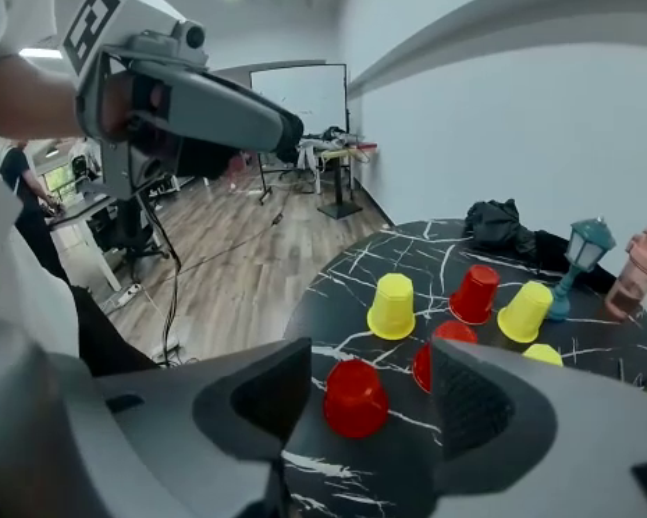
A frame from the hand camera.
Query: Depth order question: does the yellow cup at column 394, row 305 come after the black cloth at column 497, row 226 going away from the camera? Answer yes or no.
Result: no
Query: Depth order question: does pixel column 361, row 251 come after pixel column 248, row 323 going away from the camera? Answer yes or no.
Result: no
Query: Depth order question: does pixel column 344, row 162 come after pixel column 472, row 128 going away from the camera? Answer yes or no.
Result: yes
Query: Depth order question: does pixel column 322, row 261 come after pixel column 284, row 223 going away from the camera? Answer yes or no.
Result: no
Query: Compute the depth of pixel column 484, row 379 in camera coordinates. I need it in metres. Just the number.
Result: 0.050
Query: What is the true 3D distance from the black cloth at column 497, row 226 to the yellow cup at column 394, row 305, in metres? Just the number.
Result: 0.371
